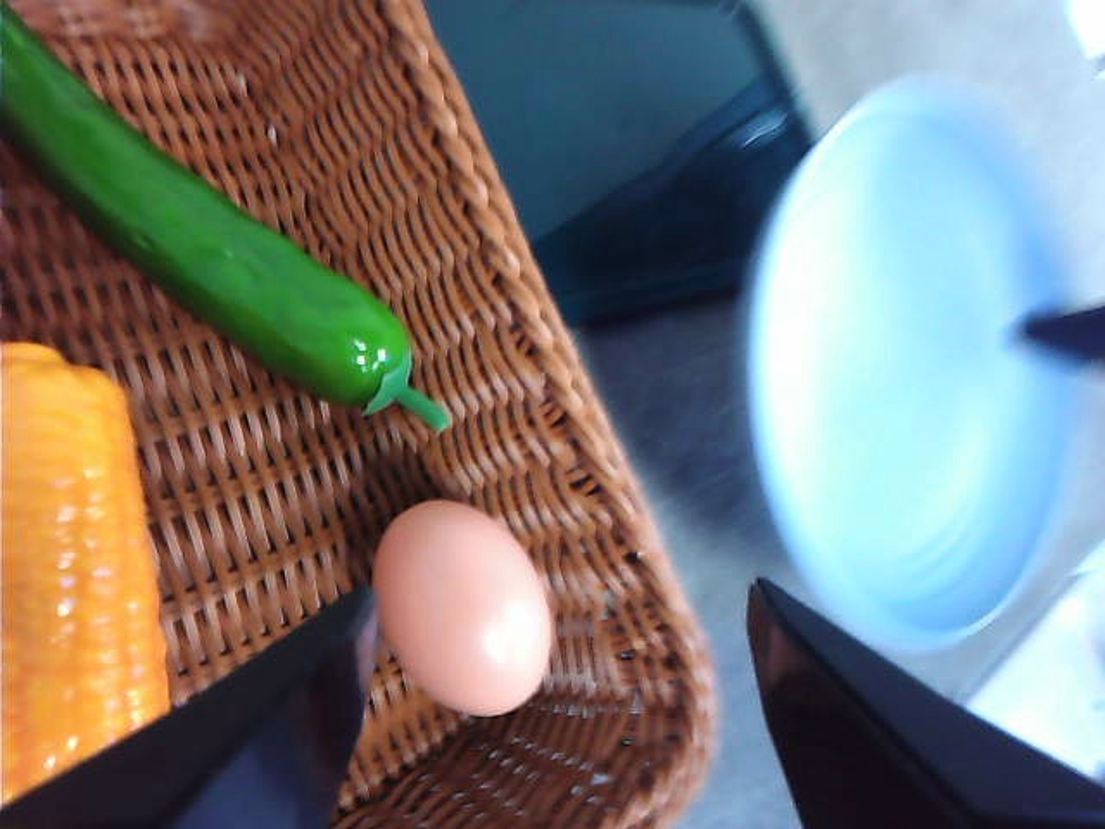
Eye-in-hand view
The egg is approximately 4.2 cm in width.
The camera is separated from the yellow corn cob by 14.8 cm.
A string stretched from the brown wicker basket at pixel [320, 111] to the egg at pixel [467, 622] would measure 16.1 cm.
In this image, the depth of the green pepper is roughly 20.3 cm.
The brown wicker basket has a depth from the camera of 24.3 cm.
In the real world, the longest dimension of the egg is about 5.9 cm.
